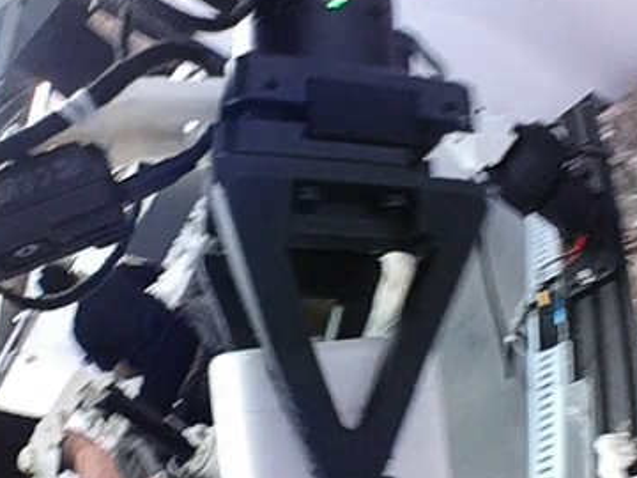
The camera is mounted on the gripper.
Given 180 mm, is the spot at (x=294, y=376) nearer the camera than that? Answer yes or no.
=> yes
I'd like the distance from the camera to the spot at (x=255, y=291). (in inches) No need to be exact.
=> 5
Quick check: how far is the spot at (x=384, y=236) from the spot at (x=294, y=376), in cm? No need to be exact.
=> 4
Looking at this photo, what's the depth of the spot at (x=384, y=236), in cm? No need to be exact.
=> 16
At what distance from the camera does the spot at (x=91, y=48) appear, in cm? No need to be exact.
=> 81
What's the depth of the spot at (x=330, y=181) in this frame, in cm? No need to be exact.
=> 15
